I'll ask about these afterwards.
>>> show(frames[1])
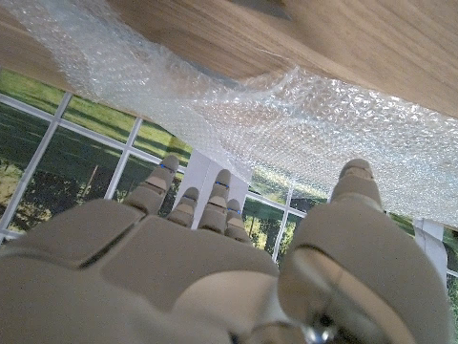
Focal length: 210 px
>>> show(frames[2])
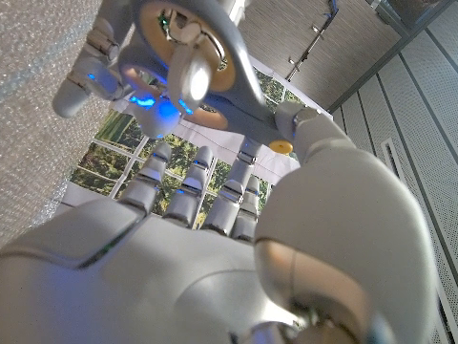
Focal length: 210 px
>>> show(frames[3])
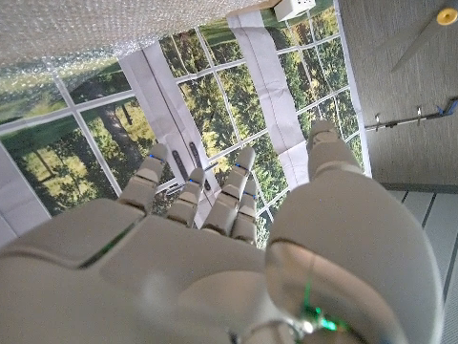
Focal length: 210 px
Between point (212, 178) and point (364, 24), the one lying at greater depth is point (364, 24).
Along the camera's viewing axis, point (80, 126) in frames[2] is 0.471 m out.
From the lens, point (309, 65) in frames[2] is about 1.948 m away.
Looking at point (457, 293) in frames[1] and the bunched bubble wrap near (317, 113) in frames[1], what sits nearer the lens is the bunched bubble wrap near (317, 113) in frames[1].
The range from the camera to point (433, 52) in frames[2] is 1.399 m.
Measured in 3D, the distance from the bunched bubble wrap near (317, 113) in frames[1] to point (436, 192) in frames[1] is 0.341 m.
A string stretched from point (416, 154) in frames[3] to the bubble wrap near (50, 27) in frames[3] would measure 2.314 m.
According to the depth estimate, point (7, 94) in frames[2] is 0.267 m from the camera.
